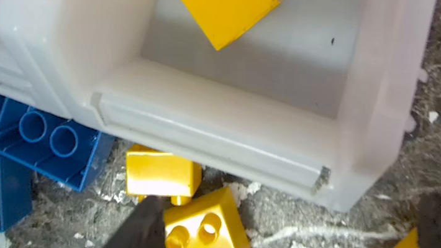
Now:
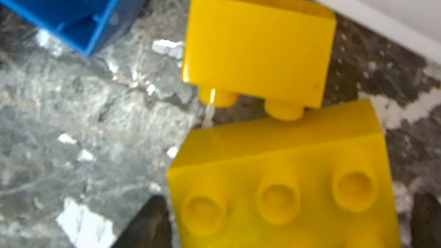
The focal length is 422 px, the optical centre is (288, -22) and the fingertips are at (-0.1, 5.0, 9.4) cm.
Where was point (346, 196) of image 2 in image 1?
[206, 237]
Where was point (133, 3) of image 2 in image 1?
[103, 157]
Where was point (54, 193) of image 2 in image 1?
out of view
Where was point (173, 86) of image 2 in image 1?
[129, 196]
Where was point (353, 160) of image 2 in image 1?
[210, 218]
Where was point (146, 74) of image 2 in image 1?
[115, 193]
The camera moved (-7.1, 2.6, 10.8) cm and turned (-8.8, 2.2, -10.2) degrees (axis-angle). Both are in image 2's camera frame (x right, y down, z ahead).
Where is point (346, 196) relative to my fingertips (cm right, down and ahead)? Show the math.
Match in image 1: (206, 237)
Lens distortion: small
Corrected for the turn = (206, 237) rotated by (8.8, -2.2, 10.2) degrees = (159, 139)
Shift in x = 159 - 346 = -187 px
Pixels from centre = 159 - 288 = -129 px
Depth = (focal length * move right - pixels from centre * move ahead) / shift = (422 * (-7.1) - (-129) * 10.8) / (-187) = (-2996.2 - (-1393.2)) / (-187) = -1603 / (-187) = 8.6 cm
Right of the camera ~ 1.2 cm
Down from the camera ~ 4.2 cm
Offset = (right, down, depth) - fingertips = (1.2, 4.2, 8.6) - (-0.1, 5.0, 9.4) = (1.3, -0.8, -0.8) cm
Is that point where the fingertips would close? maybe
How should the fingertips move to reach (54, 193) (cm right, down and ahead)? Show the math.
Match in image 1: out of view, so can't triangulate
Estimated depth ~ 11.4 cm
Right of the camera ~ -6.3 cm
Down from the camera ~ 5.5 cm
Offset = (right, down, depth) - fingertips = (-6.3, 5.5, 11.4) - (-0.1, 5.0, 9.4) = (-6.2, 0.5, 2.0) cm
Is that point where the fingertips would close? no
